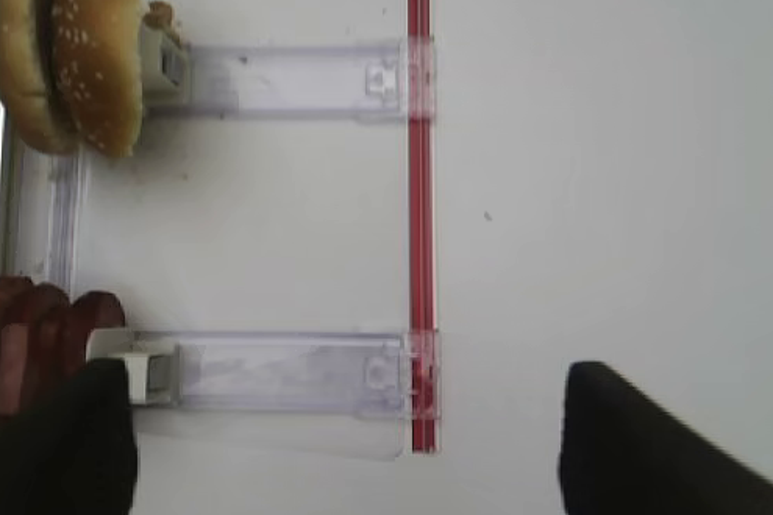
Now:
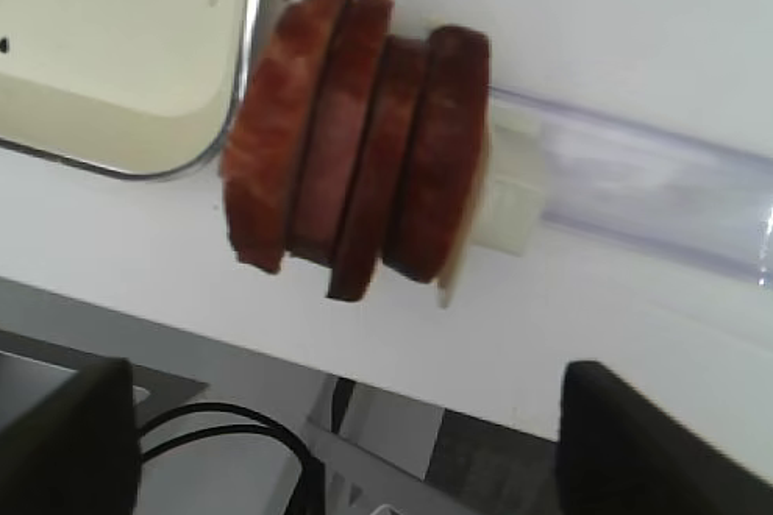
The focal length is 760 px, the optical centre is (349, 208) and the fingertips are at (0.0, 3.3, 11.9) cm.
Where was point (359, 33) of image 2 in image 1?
[29, 298]
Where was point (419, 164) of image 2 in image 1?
[65, 354]
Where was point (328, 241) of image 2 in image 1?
[15, 411]
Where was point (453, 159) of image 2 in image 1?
[77, 346]
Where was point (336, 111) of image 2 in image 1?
[11, 334]
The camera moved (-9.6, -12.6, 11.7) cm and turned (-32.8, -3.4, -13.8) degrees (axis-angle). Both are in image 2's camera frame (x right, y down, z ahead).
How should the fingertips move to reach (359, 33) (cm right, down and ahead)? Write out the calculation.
In image 1: (29, 298)
Lens distortion: small
With the camera's turn undone = (29, 298) rotated by (32.8, 3.4, 13.8) degrees = (86, -244)
Disparity in y = -244 - 33 = -277 px
Pixels from centre = -244 - 208 = -452 px
Depth = (focal length * move down - pixels from centre * move ahead) / disparity = (760 * (-12.6) - (-452) * 11.7) / (-277) = (-9576 - (-5288.4)) / (-277) = -4287.6 / (-277) = 15.5 cm
Right of the camera = (x - centre x) * depth / focal length = (359 - 349) * 15.5 / 760 = 0.2 cm
Down from the camera = (y - centre y) * depth / focal length = (33 - 208) * 15.5 / 760 = -3.6 cm
Offset = (right, down, depth) - fingertips = (0.2, -3.6, 15.5) - (0.0, 3.3, 11.9) = (0.2, -6.9, 3.6) cm
Would closing now pinch that exact spot? no
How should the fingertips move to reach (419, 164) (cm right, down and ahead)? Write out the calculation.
In image 1: (65, 354)
Lens distortion: small
With the camera's turn undone = (65, 354) rotated by (32.8, 3.4, 13.8) degrees = (122, -167)
Disparity in y = -167 - 164 = -331 px
Pixels from centre = -167 - 208 = -375 px
Depth = (focal length * move down - pixels from centre * move ahead) / disparity = (760 * (-12.6) - (-375) * 11.7) / (-331) = (-9576 - (-4387.5)) / (-331) = -5188.5 / (-331) = 15.7 cm
Right of the camera = (x - centre x) * depth / focal length = (419 - 349) * 15.7 / 760 = 1.4 cm
Down from the camera = (y - centre y) * depth / focal length = (164 - 208) * 15.7 / 760 = -0.9 cm
Offset = (right, down, depth) - fingertips = (1.4, -0.9, 15.7) - (0.0, 3.3, 11.9) = (1.4, -4.2, 3.8) cm
Would closing now pinch that exact spot? no
